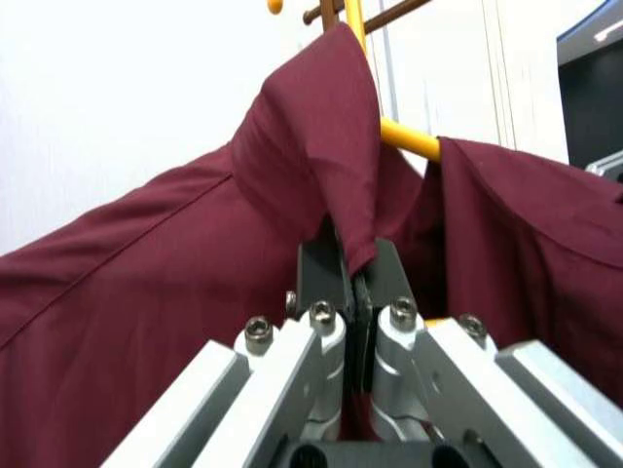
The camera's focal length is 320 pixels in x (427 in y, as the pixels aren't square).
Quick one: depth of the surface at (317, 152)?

127 millimeters

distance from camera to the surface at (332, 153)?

126 millimeters

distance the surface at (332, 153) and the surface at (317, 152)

6 millimeters

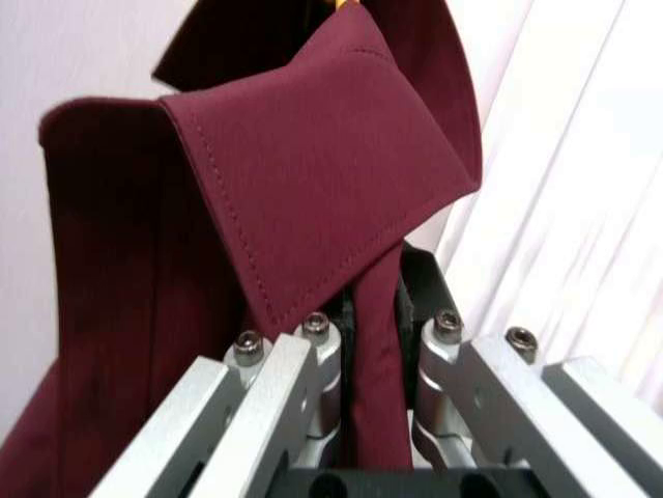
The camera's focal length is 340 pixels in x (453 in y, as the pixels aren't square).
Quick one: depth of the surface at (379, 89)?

120 millimeters

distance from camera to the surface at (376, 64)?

122 millimeters

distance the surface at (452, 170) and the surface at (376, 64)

40 millimeters

